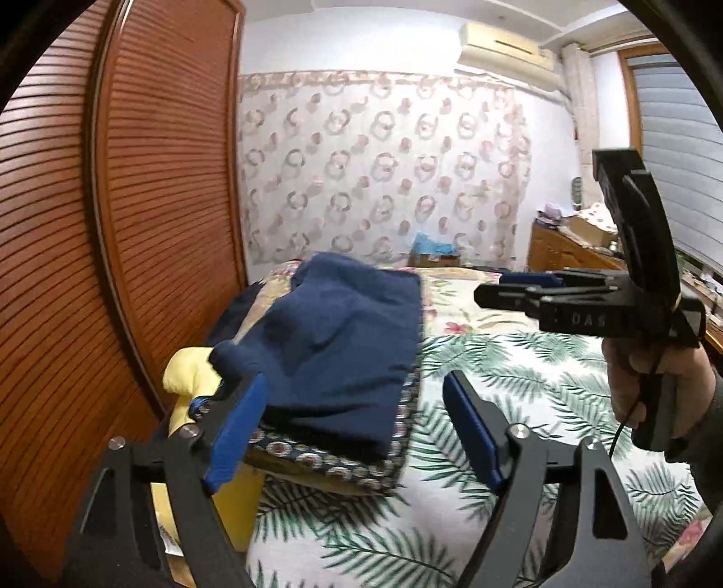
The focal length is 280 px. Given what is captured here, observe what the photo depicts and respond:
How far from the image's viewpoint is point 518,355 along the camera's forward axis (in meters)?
0.381

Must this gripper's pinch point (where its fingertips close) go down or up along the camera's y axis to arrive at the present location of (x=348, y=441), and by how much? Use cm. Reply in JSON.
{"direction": "down", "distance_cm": 6.4}

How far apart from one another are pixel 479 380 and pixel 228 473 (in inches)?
13.66

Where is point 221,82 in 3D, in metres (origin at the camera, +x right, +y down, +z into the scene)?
(-0.511, -0.849, 0.723)

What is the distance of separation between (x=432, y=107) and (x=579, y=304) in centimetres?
201.5

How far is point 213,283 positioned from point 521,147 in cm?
223.4

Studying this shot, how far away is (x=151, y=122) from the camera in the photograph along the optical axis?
0.462m

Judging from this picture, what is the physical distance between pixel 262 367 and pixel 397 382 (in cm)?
11.3

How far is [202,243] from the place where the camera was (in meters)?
0.843

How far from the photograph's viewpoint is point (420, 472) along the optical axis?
22.8 centimetres

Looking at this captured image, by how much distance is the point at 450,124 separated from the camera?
161.1 centimetres

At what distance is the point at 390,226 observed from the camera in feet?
6.526

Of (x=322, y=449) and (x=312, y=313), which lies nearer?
(x=322, y=449)

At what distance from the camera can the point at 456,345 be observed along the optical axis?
411mm

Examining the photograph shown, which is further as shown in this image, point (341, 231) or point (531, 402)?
point (341, 231)

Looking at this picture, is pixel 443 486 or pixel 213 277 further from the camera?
pixel 213 277

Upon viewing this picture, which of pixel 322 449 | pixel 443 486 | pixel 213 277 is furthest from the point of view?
pixel 213 277

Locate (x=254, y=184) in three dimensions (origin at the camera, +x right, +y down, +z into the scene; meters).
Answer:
(-0.746, -0.893, 1.860)

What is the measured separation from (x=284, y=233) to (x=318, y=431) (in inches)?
79.55

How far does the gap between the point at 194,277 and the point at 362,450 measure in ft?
2.744

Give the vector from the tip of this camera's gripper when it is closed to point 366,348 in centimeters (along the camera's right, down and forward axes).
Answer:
(1.2, 0.6, 12.0)

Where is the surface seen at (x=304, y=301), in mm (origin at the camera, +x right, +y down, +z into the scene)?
(-51, -2, 286)

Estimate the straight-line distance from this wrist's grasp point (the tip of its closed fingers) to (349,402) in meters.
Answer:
0.082

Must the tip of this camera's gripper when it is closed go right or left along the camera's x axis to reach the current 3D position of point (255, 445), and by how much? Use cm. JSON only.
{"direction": "left", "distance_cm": 7.3}

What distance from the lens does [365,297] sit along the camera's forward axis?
0.325m

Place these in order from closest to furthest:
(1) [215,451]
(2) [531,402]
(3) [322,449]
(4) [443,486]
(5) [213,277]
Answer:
1. (1) [215,451]
2. (3) [322,449]
3. (4) [443,486]
4. (2) [531,402]
5. (5) [213,277]

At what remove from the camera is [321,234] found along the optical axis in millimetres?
2030
